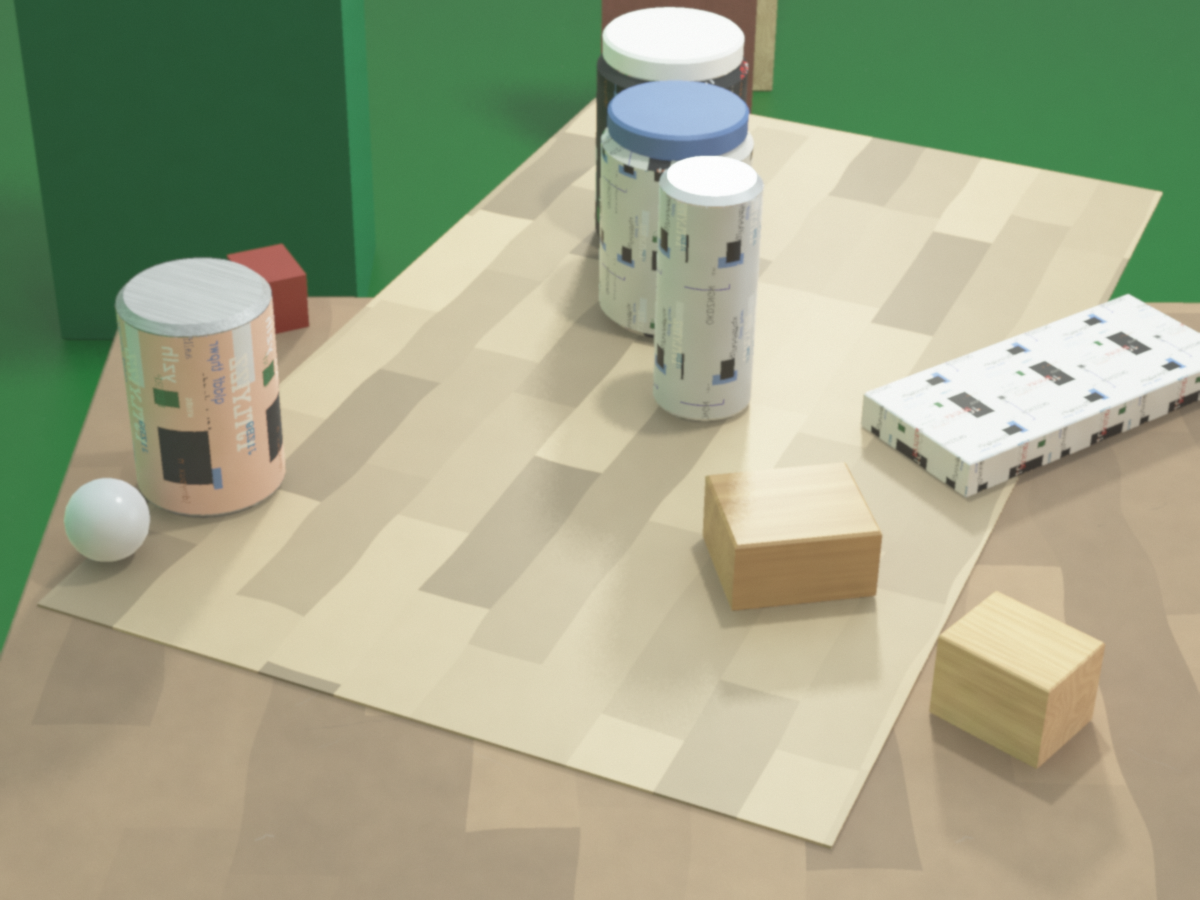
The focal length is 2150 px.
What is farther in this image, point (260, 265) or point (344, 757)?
point (260, 265)

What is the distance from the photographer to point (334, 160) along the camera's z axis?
269.5 centimetres

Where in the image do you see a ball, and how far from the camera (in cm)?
(106, 520), 101.0 cm

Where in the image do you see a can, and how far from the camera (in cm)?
[706,288], 109.9 cm

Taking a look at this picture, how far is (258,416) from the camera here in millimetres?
1048

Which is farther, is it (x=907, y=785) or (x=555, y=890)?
(x=907, y=785)

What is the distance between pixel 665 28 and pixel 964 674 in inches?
19.54

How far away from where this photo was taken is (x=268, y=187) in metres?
2.71

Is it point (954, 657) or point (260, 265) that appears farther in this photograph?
point (260, 265)

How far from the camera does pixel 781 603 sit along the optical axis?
101.0 cm

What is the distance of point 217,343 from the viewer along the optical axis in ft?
3.32

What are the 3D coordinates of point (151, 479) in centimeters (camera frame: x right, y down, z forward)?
(-22.1, 1.5, 106.1)

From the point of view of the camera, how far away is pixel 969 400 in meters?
1.13

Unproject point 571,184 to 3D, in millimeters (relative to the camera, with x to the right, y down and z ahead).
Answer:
(-18, -171, 1388)

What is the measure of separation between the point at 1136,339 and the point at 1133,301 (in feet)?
0.14

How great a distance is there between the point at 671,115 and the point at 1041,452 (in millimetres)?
271

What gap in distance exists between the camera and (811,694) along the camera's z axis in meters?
0.96

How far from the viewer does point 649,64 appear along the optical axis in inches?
48.34

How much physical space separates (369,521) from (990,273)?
17.29 inches
